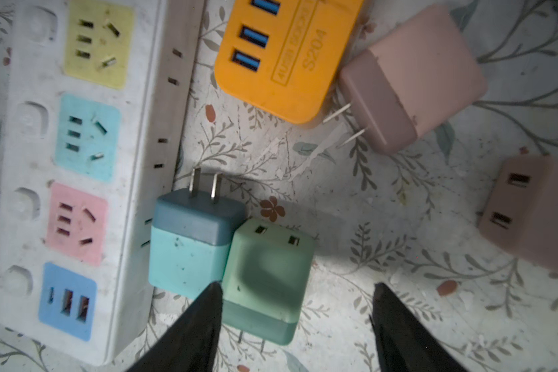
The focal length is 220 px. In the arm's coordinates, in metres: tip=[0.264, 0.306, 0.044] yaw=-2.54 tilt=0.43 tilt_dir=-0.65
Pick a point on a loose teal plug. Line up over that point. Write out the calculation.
Loose teal plug: pixel (189, 239)
Going straight down, the gripper lands at: (303, 283)
Error right in the picture ≈ -0.055 m
Error up in the picture ≈ 0.017 m
Picture right, in the arm's axes = (cos(yaw), sin(yaw)) = (cos(-2.54), sin(-2.54)) = (-0.824, -0.566)
Picture up, in the arm's axes = (-sin(yaw), cos(yaw)) = (0.566, -0.824)
Move = error right × picture right + error up × picture up = -0.055 × (-0.824, -0.566) + 0.017 × (0.566, -0.824) = (0.055, 0.017) m
Target = tip + move = (0.264, 0.306) + (0.055, 0.017) = (0.319, 0.323) m
Distance to move = √(0.055² + 0.017²) = 0.058 m
Lined up to begin with (within 0.02 m)? 0.058 ≥ 0.02, so no
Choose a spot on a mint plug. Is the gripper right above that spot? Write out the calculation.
Mint plug: pixel (269, 270)
Going straight down, the gripper lands at: (303, 283)
Error right in the picture ≈ -0.016 m
Error up in the picture ≈ 0.005 m
Picture right, in the arm's axes = (cos(yaw), sin(yaw)) = (cos(-2.54), sin(-2.54)) = (-0.824, -0.566)
Picture up, in the arm's axes = (-sin(yaw), cos(yaw)) = (0.566, -0.824)
Move = error right × picture right + error up × picture up = -0.016 × (-0.824, -0.566) + 0.005 × (0.566, -0.824) = (0.016, 0.005) m
Target = tip + move = (0.264, 0.306) + (0.016, 0.005) = (0.280, 0.311) m
Distance to move = √(0.016² + 0.005²) = 0.017 m
Lined up (within 0.02 m)? 0.017 < 0.02, so yes
